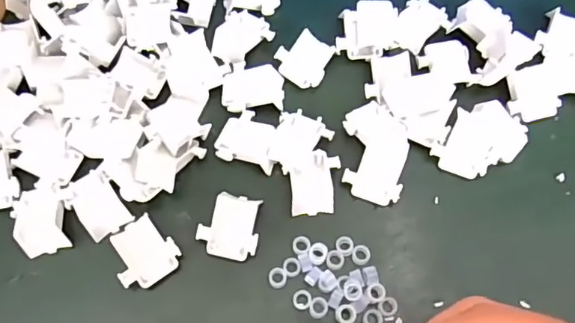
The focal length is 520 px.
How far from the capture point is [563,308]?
251mm

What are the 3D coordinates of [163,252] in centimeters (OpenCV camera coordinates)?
(-5.9, 4.4, 25.1)

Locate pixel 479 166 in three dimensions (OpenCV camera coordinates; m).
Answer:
(0.100, 0.003, 0.272)

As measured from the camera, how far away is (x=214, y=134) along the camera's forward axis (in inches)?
11.09

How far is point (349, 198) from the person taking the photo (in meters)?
0.27

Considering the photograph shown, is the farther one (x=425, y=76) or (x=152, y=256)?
(x=425, y=76)

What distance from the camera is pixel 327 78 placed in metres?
0.30

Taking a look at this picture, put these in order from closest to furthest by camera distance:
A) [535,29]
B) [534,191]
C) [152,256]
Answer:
[152,256] < [534,191] < [535,29]

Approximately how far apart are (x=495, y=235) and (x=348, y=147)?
3.42 inches

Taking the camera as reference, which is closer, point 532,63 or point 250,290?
point 250,290

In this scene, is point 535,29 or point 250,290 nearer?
point 250,290

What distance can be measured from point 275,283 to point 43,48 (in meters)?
0.18

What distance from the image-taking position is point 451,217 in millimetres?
270

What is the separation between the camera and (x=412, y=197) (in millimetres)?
270

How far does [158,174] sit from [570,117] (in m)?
0.23

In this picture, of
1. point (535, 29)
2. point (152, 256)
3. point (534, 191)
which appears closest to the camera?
point (152, 256)

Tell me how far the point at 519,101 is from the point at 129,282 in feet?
0.73

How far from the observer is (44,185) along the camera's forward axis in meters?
0.27

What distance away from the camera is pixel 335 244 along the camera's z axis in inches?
10.17

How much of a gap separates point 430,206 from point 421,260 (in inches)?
1.13

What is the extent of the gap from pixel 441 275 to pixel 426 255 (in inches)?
0.47

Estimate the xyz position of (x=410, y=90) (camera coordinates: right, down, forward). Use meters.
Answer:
(0.067, -0.039, 0.286)

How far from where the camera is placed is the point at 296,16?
31.1cm
